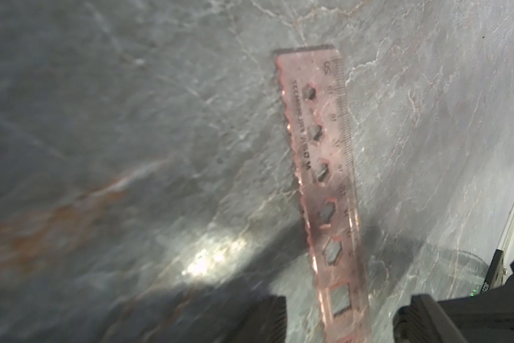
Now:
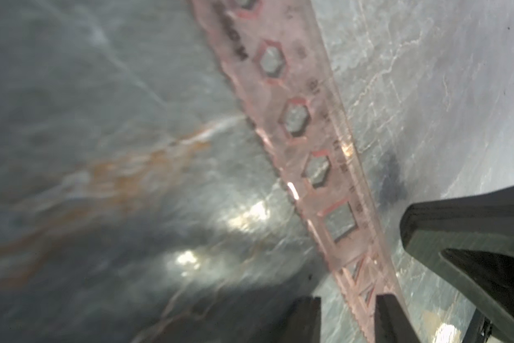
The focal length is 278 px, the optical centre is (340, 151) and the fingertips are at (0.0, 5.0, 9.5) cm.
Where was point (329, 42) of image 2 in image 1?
[266, 75]
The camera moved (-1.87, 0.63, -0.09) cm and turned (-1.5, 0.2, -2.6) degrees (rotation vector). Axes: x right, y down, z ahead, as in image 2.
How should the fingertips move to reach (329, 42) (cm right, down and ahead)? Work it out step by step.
Match in image 1: (266, 75)
Lens distortion: small
With the camera's turn undone = (266, 75) rotated by (1.5, -0.2, 2.6) degrees = (268, 64)
Shift in x = 268 − 329 = -61 px
Pixels from centre = 268 − 340 = -72 px
Depth = (focal length × move right − pixels from centre × move ahead) ÷ shift = (278 × (-1.87) − (-72) × (-0.09)) ÷ (-61) = (-519.86 − 6.48) ÷ (-61) = -526.34 ÷ (-61) = 8.6 cm
Right of the camera ≈ -0.3 cm
Down from the camera ≈ -3.2 cm
From the fingertips = (right, down, depth) − fingertips = (-0.3, -3.2, 8.6) − (0.0, 5.0, 9.5) = (-0.3, -8.2, -0.9) cm
Would closing now pinch that exact spot? no
